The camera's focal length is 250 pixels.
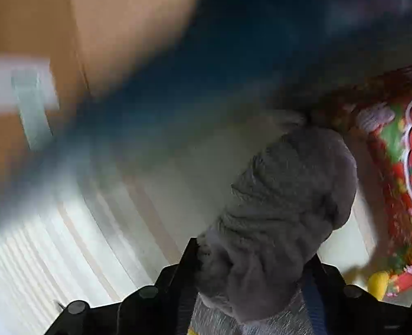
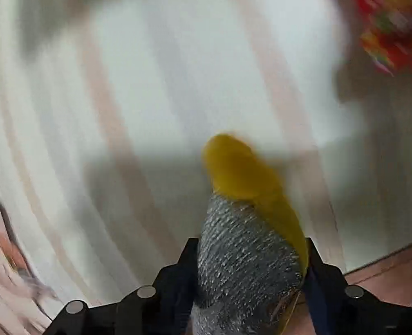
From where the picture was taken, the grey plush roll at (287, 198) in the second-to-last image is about 9cm away.
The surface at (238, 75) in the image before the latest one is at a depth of 12cm.
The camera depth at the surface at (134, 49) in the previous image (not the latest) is 13cm.
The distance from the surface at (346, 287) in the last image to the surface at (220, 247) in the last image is 5cm.
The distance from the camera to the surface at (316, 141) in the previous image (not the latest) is 9cm.
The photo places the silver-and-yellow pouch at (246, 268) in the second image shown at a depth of 8cm.
